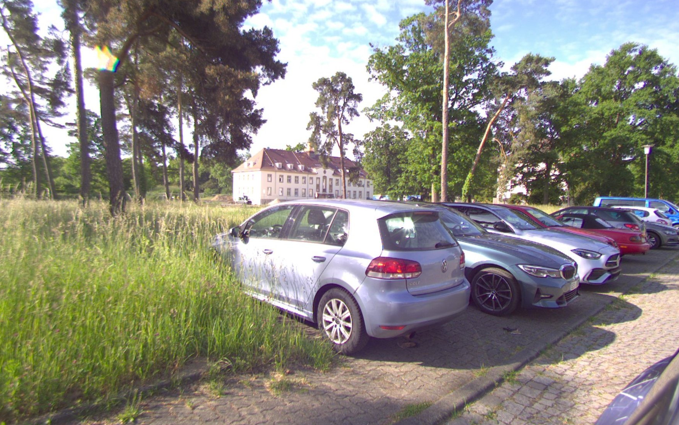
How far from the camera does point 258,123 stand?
913 cm

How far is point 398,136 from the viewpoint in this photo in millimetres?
77229

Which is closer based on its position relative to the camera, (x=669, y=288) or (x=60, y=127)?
(x=669, y=288)

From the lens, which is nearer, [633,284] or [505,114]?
[633,284]

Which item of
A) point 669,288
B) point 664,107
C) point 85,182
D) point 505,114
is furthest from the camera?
point 664,107

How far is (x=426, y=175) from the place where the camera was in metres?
53.0

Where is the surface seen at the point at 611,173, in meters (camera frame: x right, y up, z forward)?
(42.21, 5.79, 60.93)

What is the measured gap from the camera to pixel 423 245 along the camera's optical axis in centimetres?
378

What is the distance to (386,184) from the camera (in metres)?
80.3

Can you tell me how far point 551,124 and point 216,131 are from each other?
61.0 meters

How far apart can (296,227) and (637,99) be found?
239 feet

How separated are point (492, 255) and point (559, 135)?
6386 cm

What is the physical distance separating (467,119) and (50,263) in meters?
54.1

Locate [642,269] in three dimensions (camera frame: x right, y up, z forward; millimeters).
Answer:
(7122, -1280, 9307)

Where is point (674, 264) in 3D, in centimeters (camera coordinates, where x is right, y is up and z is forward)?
(900, -134, 1067)

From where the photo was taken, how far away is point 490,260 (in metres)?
5.36

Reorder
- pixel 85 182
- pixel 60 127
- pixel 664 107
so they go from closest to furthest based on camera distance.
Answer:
pixel 85 182
pixel 60 127
pixel 664 107

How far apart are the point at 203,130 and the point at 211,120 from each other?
0.42 metres

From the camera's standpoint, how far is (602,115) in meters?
71.5

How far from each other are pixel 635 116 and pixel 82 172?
76729 millimetres

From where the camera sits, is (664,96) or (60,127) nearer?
(60,127)

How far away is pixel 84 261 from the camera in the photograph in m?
3.64

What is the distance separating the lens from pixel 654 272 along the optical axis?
892 cm
